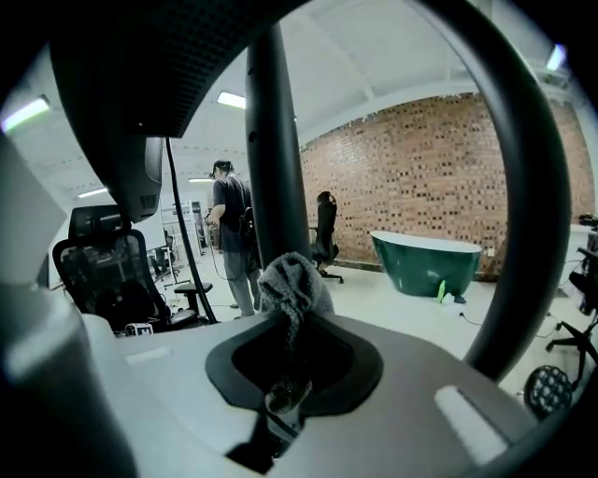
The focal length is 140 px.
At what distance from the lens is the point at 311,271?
0.10 meters

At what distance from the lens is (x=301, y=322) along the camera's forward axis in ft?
0.29

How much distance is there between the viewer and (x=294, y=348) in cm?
8.5

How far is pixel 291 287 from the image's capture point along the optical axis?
9.5cm

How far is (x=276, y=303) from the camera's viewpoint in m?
0.09

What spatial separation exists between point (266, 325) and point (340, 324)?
0.04m

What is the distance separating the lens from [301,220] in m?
0.12

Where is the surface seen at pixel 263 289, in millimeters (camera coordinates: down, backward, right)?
(36, -95, -26)

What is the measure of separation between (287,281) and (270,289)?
1.3 centimetres

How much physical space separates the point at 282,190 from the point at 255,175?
0.096 feet

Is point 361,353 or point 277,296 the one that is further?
point 277,296

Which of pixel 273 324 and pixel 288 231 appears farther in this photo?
pixel 288 231

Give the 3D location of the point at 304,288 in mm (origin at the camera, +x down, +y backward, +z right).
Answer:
(36, -99, 3)

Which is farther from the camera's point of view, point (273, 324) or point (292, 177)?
point (292, 177)

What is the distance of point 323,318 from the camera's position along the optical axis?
0.08 meters

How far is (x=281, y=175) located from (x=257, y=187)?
2.4 cm

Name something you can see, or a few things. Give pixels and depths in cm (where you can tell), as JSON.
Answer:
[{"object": "standing person", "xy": [229, 232]}, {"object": "green tub", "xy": [425, 262]}, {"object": "grey knitted cloth", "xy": [294, 284], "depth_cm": 9.6}]

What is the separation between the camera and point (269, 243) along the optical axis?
121 millimetres
